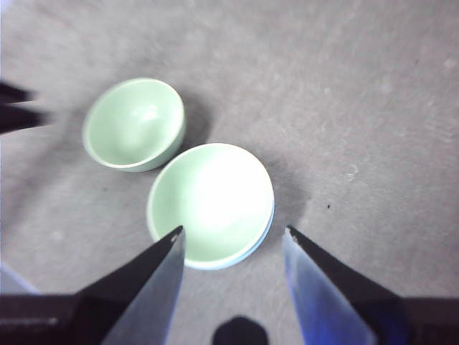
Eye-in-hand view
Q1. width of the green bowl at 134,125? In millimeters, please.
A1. 138 mm.

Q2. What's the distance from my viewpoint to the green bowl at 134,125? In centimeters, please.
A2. 47.3 cm.

